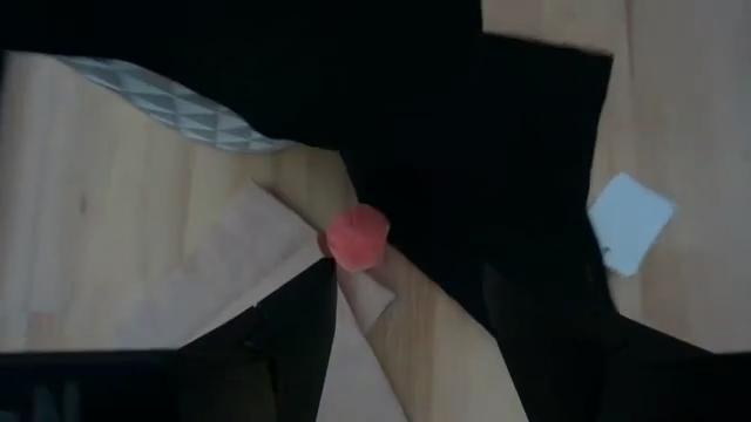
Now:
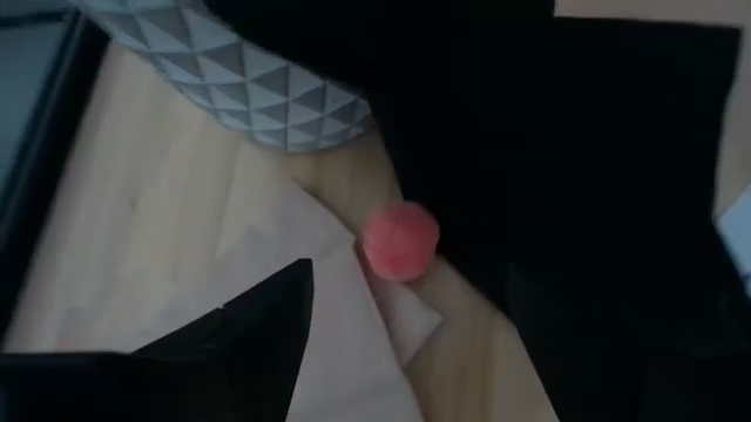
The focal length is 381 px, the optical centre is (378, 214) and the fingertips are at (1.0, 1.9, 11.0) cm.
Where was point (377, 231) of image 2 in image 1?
[339, 232]
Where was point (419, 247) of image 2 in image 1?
[375, 244]
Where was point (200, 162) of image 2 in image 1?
[152, 162]
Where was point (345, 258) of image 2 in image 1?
[313, 253]
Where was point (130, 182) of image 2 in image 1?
[76, 181]
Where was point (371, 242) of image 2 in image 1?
[334, 240]
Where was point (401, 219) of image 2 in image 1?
[360, 223]
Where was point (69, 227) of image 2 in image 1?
[12, 230]
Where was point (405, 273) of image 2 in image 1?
[365, 265]
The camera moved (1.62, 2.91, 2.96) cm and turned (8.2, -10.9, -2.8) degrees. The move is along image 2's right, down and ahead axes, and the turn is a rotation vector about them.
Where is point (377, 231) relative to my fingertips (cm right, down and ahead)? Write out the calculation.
In image 1: (339, 232)
Lens distortion: small
Corrected for the turn = (339, 232) rotated by (-8.2, 10.9, 2.8) degrees = (410, 287)
Shift in y = 287 - 231 = 56 px
Pixels from centre = 287 - 214 = 73 px
Depth = (focal length * move down - pixels from centre * move ahead) / shift = (381 * 2.91 - 73 * 2.96) / 56 = (1108.71 - 216.08) / 56 = 892.63 / 56 = 15.9 cm
Right of the camera = (x - centre x) * depth / focal length = (377 - 378) * 15.9 / 381 = 0.0 cm
Down from the camera = (y - centre y) * depth / focal length = (231 - 214) * 15.9 / 381 = 0.7 cm
From the fingertips = (right, down, depth) - fingertips = (0.0, 0.7, 15.9) - (1.0, 1.9, 11.0) = (-1.0, -1.2, 4.9) cm
Would the fingertips close on that exact spot? no
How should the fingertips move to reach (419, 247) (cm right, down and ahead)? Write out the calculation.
In image 1: (375, 244)
Lens distortion: small
Corrected for the turn = (375, 244) rotated by (-8.2, 10.9, 2.8) degrees = (446, 303)
Shift in y = 303 - 247 = 56 px
Pixels from centre = 303 - 214 = 89 px
Depth = (focal length * move down - pixels from centre * move ahead) / shift = (381 * 2.91 - 89 * 2.96) / 56 = (1108.71 - 263.44) / 56 = 845.27 / 56 = 15.1 cm
Right of the camera = (x - centre x) * depth / focal length = (419 - 378) * 15.1 / 381 = 1.6 cm
Down from the camera = (y - centre y) * depth / focal length = (247 - 214) * 15.1 / 381 = 1.3 cm
From the fingertips = (right, down, depth) - fingertips = (1.6, 1.3, 15.1) - (1.0, 1.9, 11.0) = (0.6, -0.6, 4.1) cm
Would the fingertips close on that exact spot? no
